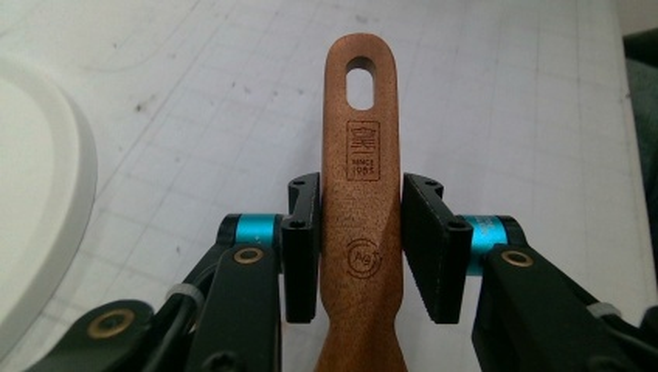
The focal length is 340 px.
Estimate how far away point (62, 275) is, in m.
0.141
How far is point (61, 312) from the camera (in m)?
0.134
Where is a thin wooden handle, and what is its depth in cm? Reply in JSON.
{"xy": [362, 244], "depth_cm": 8.6}
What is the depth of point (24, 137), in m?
0.163
